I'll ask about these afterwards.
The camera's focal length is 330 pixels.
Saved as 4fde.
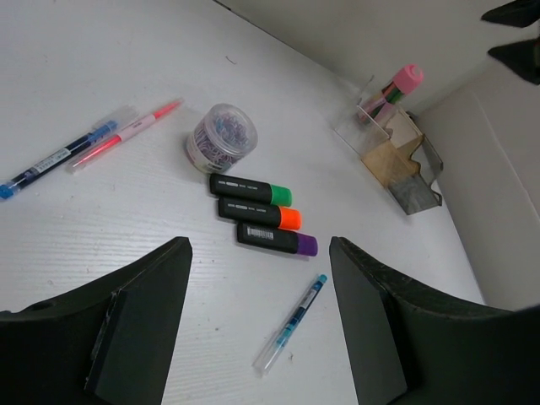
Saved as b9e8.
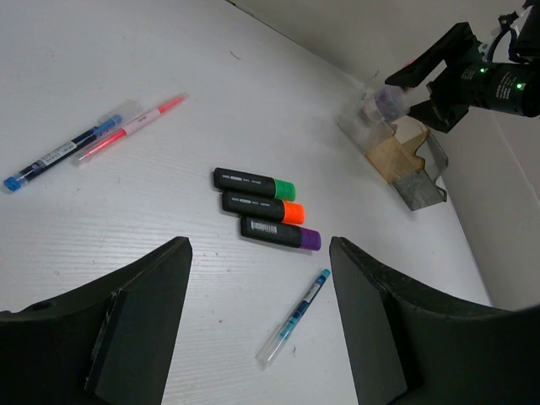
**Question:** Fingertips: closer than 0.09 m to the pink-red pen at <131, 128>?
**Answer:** Nope

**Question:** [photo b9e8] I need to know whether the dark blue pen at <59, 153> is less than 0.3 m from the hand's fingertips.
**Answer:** Yep

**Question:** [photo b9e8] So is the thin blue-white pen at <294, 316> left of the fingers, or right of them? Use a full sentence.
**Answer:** Relative to the end effector, the thin blue-white pen at <294, 316> falls on the right.

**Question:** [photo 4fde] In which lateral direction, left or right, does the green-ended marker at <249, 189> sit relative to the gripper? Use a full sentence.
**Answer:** Compared with the jaws, the green-ended marker at <249, 189> is off to the left.

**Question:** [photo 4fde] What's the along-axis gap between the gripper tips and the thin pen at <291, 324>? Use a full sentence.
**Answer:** For the fingertips to be even with the thin pen at <291, 324>, the arm must advance 0.038 m.

